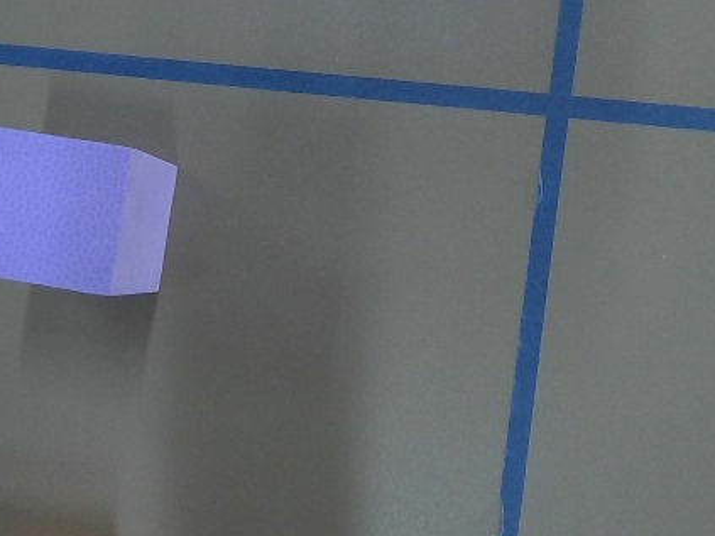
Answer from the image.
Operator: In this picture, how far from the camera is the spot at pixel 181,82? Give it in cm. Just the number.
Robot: 36.6
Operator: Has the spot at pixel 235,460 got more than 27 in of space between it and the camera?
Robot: No.
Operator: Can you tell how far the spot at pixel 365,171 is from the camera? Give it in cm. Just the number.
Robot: 36.2
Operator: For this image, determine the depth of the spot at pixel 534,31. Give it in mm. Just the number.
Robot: 356
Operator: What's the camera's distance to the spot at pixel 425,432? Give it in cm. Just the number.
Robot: 36.3
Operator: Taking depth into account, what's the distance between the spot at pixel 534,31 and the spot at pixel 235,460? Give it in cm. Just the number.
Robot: 24.2
